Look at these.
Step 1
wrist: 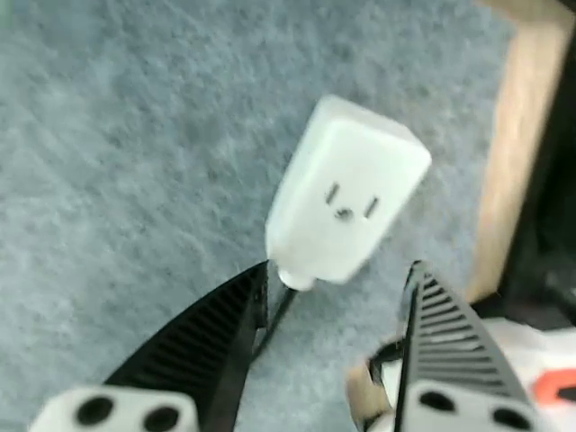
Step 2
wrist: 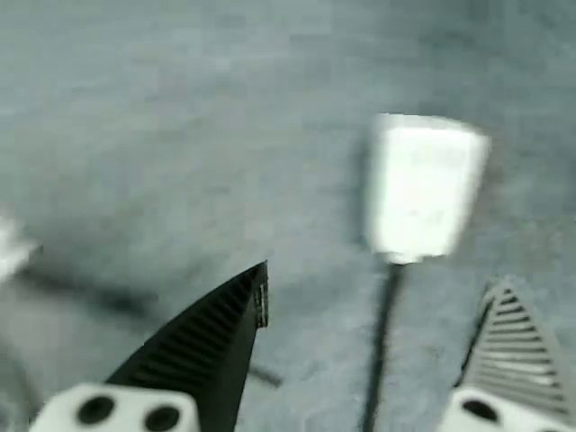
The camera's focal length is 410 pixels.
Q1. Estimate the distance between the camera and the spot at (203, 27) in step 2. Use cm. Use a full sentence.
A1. The camera sees the spot at (203, 27) in step 2 at a depth of 13.4 centimeters.

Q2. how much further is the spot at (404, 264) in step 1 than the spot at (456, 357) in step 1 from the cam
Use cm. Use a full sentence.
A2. Seen from the camera, the spot at (404, 264) in step 1 lies further off than the spot at (456, 357) in step 1 by about 6.2 centimeters.

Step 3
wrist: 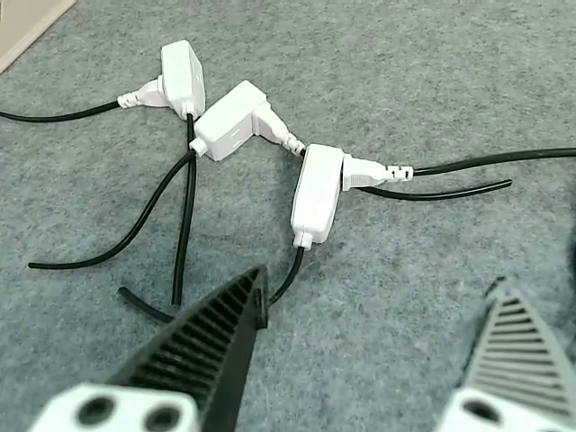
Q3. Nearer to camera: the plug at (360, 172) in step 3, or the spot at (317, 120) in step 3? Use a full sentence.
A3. Comparing how far the plug at (360, 172) in step 3 and the spot at (317, 120) in step 3 are from the camera, the nearer is the plug at (360, 172) in step 3.

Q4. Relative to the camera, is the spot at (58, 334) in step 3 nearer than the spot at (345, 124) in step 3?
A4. Yes.

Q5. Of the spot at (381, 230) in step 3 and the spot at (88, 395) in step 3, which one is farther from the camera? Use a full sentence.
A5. As for the spot at (88, 395) in step 3 and the spot at (381, 230) in step 3, the farther away is the spot at (381, 230) in step 3.

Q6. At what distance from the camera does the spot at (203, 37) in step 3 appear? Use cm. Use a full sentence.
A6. From the lens, the spot at (203, 37) in step 3 is about 32.6 centimeters away.

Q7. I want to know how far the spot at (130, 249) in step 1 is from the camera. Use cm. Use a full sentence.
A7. The camera sees the spot at (130, 249) in step 1 at a depth of 13.5 centimeters.

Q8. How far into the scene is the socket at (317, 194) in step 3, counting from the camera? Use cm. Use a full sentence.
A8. By my estimate, the socket at (317, 194) in step 3 is 20.6 centimeters from the camera.

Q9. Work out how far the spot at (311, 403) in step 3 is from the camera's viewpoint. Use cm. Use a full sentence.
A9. The spot at (311, 403) in step 3 sits 18.4 centimeters from the camera.

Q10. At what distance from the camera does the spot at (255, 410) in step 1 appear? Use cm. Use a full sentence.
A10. In camera coordinates, the spot at (255, 410) in step 1 has a depth of 18.9 centimeters.

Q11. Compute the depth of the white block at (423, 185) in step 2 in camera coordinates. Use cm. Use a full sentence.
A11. Measured from the camera, the white block at (423, 185) in step 2 is 14.0 centimeters away.

